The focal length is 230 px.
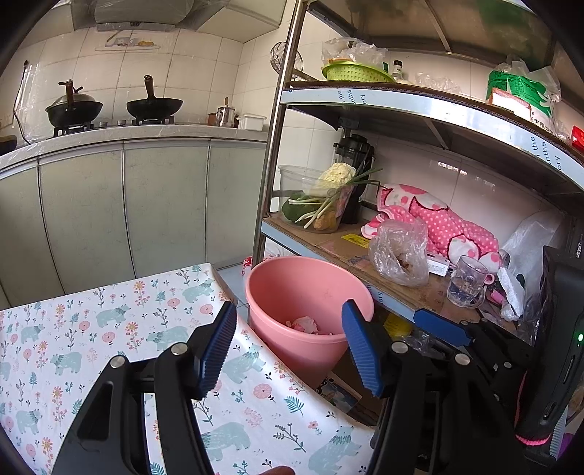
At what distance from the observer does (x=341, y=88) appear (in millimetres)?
398

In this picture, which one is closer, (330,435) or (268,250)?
(330,435)

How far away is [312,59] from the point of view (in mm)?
873

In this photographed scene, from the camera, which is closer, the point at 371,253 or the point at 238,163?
the point at 371,253

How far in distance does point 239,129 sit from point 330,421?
3.626 feet

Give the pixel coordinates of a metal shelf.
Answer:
(365, 252)

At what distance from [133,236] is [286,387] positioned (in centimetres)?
91.5

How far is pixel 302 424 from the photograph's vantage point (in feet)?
0.64

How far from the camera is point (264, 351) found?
11.09 inches

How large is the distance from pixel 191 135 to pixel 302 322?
845 mm

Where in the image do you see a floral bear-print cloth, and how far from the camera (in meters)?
[110,329], 0.245 meters

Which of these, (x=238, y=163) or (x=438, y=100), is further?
(x=238, y=163)

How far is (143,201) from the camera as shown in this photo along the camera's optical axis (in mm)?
786

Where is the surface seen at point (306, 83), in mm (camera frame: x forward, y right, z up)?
(457, 40, 418)

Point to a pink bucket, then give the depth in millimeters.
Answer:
[292,285], 485 millimeters

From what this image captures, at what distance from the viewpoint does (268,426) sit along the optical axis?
0.19 metres

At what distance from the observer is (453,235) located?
533 millimetres

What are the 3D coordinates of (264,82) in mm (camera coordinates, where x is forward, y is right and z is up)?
(1097, -156, 1017)

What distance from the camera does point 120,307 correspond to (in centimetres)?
28.8

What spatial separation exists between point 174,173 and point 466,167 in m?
1.11
